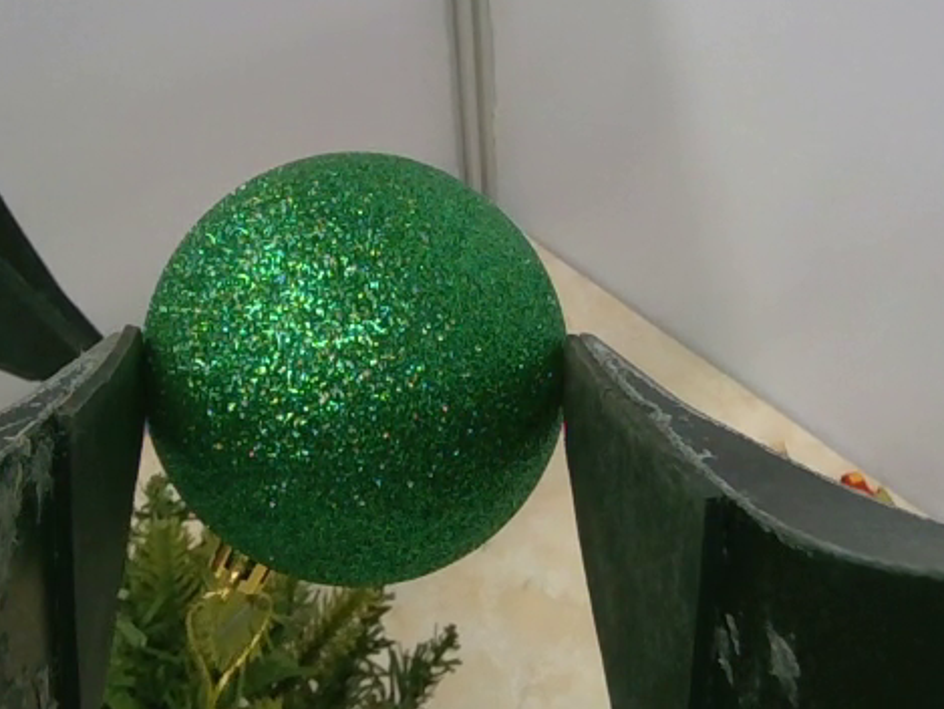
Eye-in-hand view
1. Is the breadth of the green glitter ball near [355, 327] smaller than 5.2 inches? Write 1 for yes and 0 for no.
1
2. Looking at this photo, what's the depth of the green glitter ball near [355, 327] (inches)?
5.0 inches.
